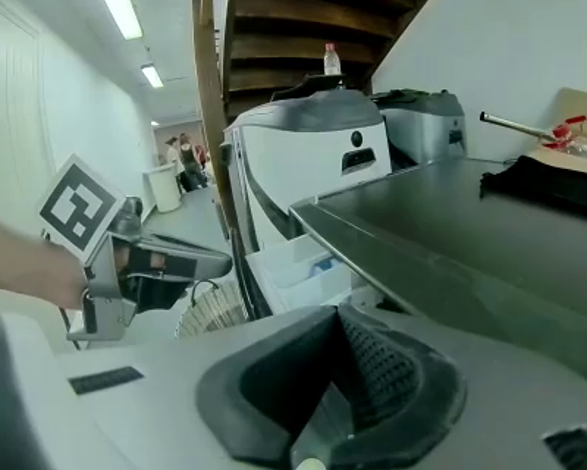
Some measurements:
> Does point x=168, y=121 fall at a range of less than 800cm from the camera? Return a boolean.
True
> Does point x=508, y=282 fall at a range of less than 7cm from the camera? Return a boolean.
False
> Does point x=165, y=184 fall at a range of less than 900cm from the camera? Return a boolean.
True
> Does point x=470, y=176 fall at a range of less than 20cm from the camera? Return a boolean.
False
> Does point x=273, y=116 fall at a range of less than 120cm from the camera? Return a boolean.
True
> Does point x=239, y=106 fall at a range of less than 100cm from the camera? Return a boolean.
False
